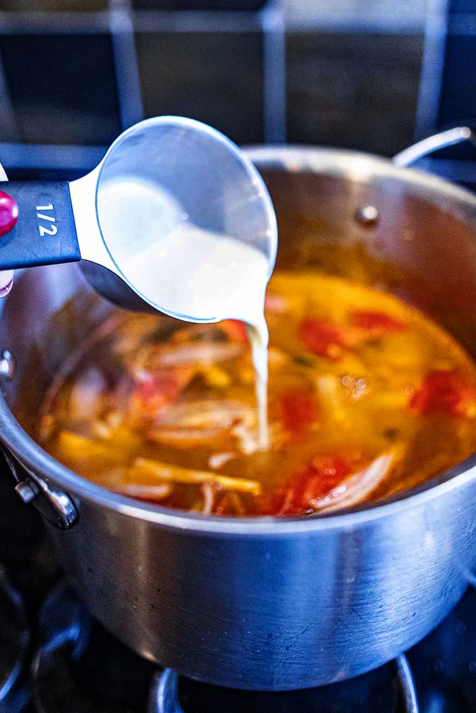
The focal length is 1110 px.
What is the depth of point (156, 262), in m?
0.42
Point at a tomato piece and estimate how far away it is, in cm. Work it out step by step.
Position in the image: (313, 483)
Edge pixels: (276, 514), (343, 459)
Apparent size = √((343 - 276)² + (514 - 459)²) = 87 px
Real size ≈ 3.3 cm
Distance = focal length · real size / apparent size = 1110 · 3.3 / 87 = 42.1 cm
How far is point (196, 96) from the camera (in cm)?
56.5
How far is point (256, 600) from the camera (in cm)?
33.0
